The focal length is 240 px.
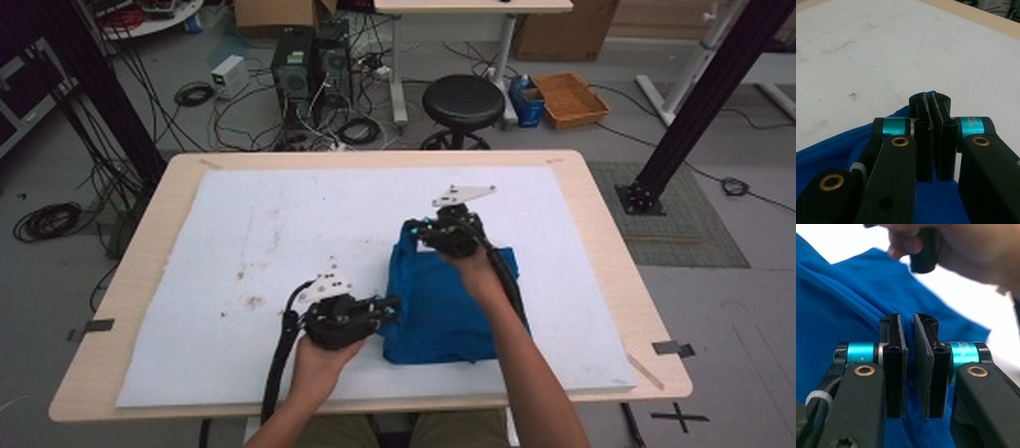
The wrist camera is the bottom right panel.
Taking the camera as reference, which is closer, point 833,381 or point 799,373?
point 833,381

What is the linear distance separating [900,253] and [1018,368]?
0.207 m

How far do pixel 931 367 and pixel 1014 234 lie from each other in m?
0.135

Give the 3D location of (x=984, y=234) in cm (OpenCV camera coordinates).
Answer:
(5.1, -6.9, 16.5)

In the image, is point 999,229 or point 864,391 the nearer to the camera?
point 864,391

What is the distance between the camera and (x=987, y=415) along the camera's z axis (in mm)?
59

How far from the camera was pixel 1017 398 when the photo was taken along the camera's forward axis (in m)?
0.065

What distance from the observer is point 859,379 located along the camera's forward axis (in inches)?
2.67

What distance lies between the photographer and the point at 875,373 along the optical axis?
0.231 feet

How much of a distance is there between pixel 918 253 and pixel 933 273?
22.8 centimetres

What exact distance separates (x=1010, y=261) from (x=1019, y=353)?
0.609ft

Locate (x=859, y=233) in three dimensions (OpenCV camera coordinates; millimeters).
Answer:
(-89, -186, 421)

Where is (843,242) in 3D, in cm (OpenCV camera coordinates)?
(-10.3, -15.0, 37.1)

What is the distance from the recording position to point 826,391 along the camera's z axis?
7.0cm

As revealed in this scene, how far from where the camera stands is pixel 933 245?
7.44 inches

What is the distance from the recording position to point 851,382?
0.066 metres

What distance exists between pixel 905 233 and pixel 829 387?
141 millimetres

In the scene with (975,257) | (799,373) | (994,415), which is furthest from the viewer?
(975,257)

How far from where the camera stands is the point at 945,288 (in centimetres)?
39.1

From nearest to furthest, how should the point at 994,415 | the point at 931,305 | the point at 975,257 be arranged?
the point at 994,415
the point at 975,257
the point at 931,305

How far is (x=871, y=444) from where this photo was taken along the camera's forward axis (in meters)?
0.049

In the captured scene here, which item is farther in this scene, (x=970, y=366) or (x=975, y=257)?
(x=975, y=257)

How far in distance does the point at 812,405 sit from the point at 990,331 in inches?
12.14
